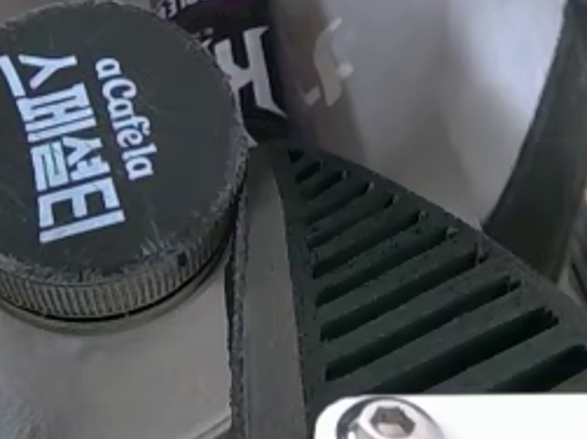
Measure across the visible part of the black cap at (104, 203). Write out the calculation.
Actual span ≈ 3.9 cm
Edges: (29, 16), (146, 306)
Span in the image = √((146 - 29)² + (306 - 16)²) = 313 px
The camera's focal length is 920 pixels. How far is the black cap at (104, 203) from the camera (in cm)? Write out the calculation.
Distance = focal length × actual span / span in the image = 920 × 3.9 / 313 = 11.5 cm
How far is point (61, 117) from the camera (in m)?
0.108
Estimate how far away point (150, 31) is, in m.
0.114
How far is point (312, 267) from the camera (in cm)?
9.3
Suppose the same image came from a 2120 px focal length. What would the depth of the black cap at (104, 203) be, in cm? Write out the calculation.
Distance = focal length × actual span / span in the image = 2120 × 3.9 / 313 = 26.4 cm
